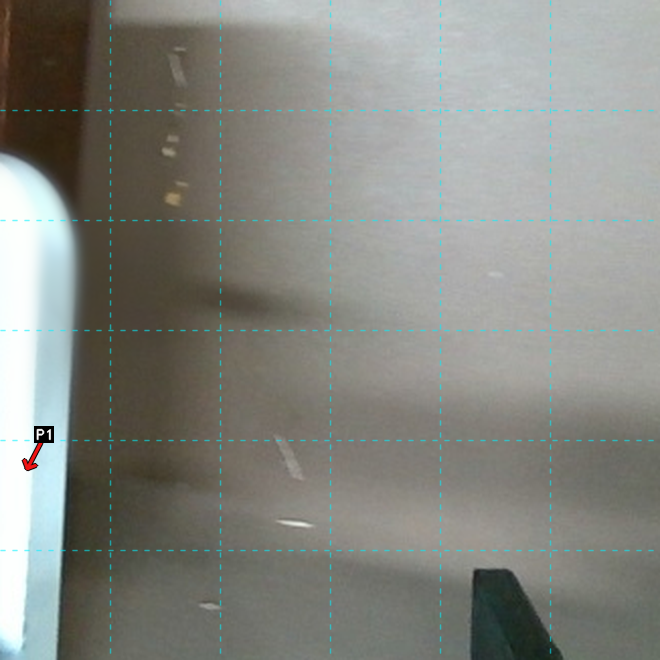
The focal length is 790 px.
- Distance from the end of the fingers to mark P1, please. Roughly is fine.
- Roughly 2 in.
